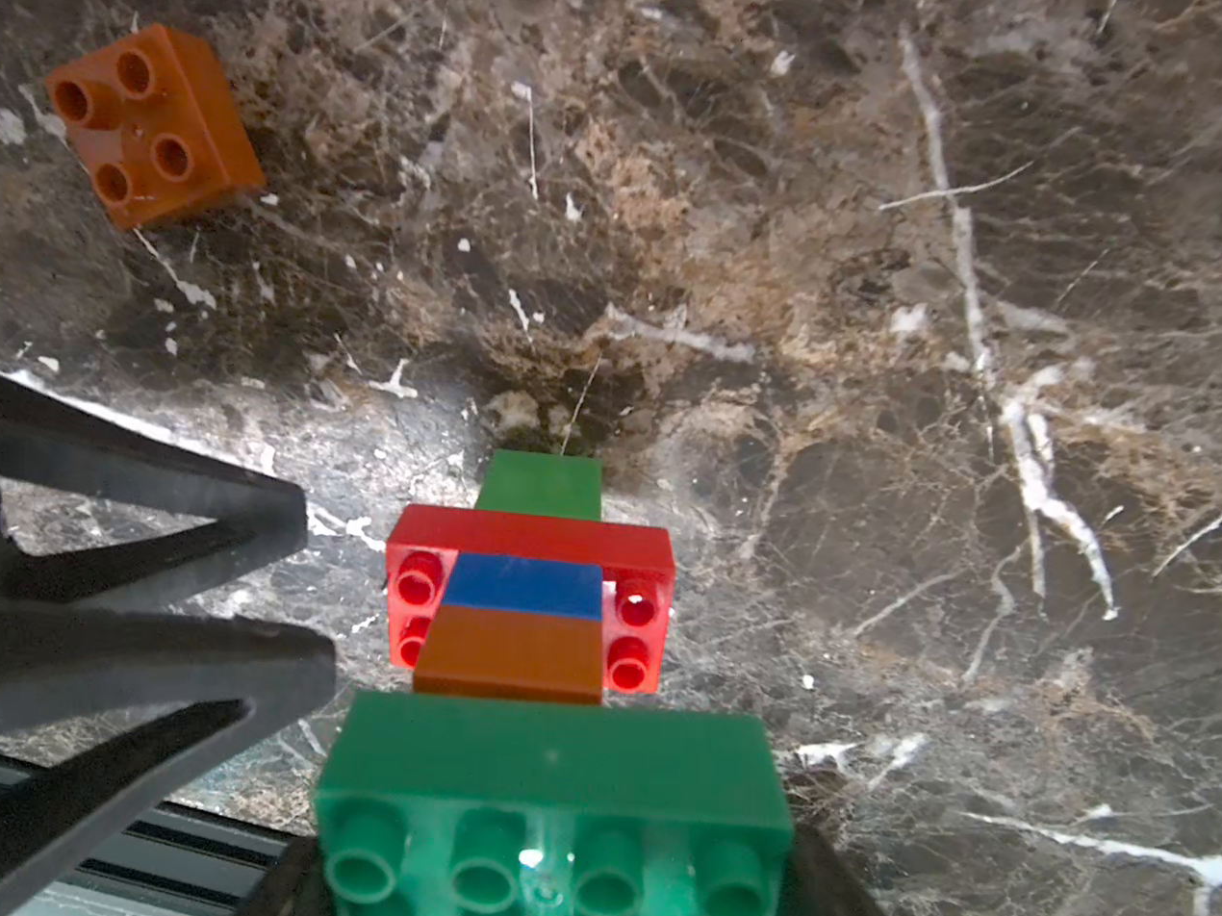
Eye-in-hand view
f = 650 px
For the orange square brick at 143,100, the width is 3.7 cm.
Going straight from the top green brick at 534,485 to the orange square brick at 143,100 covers 12.0 cm.
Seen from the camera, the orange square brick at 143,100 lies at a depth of 14.2 cm.
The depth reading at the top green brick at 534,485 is 17.3 cm.
